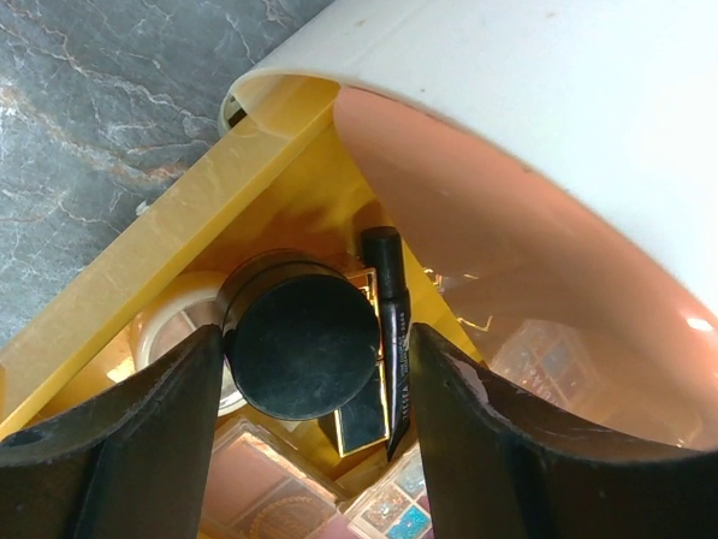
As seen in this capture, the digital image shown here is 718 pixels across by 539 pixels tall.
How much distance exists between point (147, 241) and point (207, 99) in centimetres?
14.8

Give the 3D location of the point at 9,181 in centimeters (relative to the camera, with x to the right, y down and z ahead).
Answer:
(-16.0, -4.1, 22.5)

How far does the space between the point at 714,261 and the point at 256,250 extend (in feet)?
0.46

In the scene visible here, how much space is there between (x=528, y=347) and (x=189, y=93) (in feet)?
0.68

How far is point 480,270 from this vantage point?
108 mm

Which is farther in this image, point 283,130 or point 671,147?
point 283,130

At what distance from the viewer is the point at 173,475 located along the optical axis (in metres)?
0.10

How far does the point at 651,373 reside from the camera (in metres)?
0.09

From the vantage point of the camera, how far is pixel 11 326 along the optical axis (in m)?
0.24

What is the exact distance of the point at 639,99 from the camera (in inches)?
3.30

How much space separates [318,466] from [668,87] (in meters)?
0.18

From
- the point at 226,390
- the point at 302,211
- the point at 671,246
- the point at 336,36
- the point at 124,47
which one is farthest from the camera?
the point at 124,47

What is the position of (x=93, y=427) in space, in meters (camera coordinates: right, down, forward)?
(-0.040, 0.024, 0.076)

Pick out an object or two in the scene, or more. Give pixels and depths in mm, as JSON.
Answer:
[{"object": "drawer", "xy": [153, 240], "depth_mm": 130}, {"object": "black jar", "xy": [298, 367], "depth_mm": 142}]

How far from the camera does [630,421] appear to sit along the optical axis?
11.0 cm

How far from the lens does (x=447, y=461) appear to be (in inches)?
4.11

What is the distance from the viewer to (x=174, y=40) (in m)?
0.24

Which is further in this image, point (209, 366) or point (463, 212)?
point (209, 366)
